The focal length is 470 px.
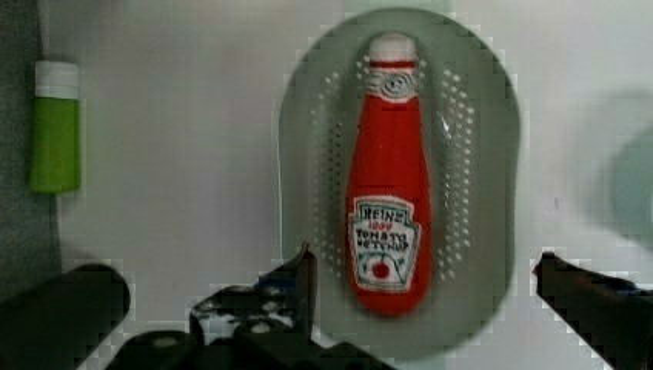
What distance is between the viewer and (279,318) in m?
0.108

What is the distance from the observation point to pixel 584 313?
5.60 inches

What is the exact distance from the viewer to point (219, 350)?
102 mm

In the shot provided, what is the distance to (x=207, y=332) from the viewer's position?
0.344 feet

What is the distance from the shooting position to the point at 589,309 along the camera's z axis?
140 millimetres

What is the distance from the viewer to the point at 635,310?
0.119m

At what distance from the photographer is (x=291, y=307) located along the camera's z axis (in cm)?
11.5

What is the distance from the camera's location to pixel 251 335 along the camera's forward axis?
99 millimetres

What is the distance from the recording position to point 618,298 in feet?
0.415
